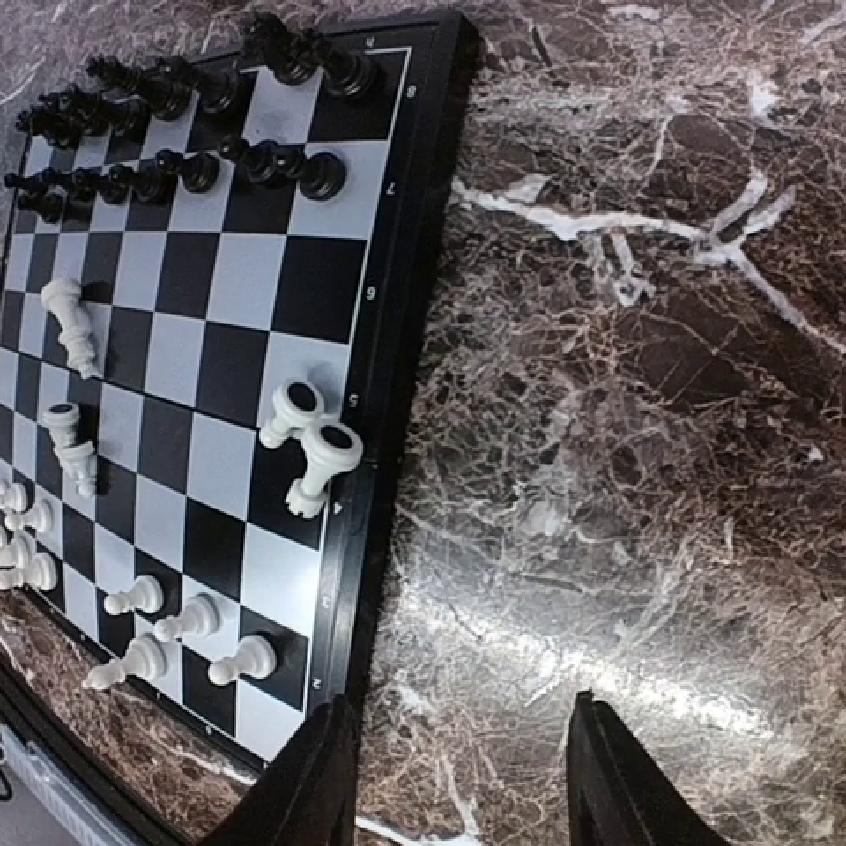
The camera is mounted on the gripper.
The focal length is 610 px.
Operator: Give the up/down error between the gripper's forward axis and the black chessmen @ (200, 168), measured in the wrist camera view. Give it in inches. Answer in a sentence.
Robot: Offset is 3.5 inches up.
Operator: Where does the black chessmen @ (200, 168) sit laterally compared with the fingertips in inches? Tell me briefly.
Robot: 3.7 inches to the left, roughly.
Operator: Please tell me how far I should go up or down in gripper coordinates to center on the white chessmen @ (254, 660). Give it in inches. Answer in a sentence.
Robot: The gripper's vertical error to the white chessmen @ (254, 660), expressed in its own frame, is 2.6 inches down.
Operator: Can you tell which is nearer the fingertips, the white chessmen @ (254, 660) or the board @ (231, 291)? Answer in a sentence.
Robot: I'd say the white chessmen.
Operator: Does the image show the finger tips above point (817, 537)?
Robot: No.
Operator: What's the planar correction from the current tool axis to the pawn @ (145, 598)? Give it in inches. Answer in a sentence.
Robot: The alignment correction needed for the pawn @ (145, 598) in the gripper frame is 4.9 inches to the left and 2.6 inches down.
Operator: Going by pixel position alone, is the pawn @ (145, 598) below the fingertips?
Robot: No.
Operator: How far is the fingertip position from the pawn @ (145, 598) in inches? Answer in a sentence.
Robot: The fingertips are 6.8 inches from the pawn @ (145, 598).
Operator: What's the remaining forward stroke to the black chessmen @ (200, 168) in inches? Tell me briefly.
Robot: Approx. 5.8 inches.
